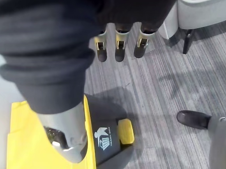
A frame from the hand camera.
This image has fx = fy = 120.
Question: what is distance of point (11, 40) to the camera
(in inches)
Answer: 1.6 inches.

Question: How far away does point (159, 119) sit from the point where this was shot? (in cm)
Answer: 55.6 centimetres.

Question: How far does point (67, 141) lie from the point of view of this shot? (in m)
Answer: 0.067 metres.

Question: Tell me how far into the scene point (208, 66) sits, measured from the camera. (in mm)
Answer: 543 millimetres.

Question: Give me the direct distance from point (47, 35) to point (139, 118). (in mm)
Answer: 597 millimetres.

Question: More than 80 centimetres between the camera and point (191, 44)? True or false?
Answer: False.

